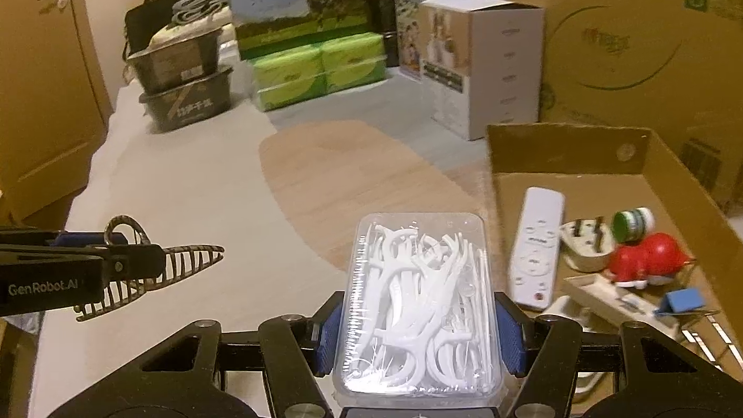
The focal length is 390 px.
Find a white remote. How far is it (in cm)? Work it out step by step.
Position in the image: (536, 250)
Edge pixels: (513, 246), (559, 252)
Size in the image = √((559 - 513)² + (252 - 246)²) = 46 px
Actual size ≈ 4.1 cm
Depth = focal length × actual size / size in the image = 390 × 4.1 / 46 = 34.8 cm
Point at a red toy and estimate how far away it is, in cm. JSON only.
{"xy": [649, 258], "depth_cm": 28.2}
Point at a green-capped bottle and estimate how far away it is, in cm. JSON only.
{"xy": [633, 222], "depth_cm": 33.2}
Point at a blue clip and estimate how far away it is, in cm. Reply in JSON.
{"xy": [683, 301], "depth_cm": 25.0}
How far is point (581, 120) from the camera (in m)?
0.511
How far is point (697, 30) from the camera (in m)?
0.306
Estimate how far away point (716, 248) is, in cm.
28.1
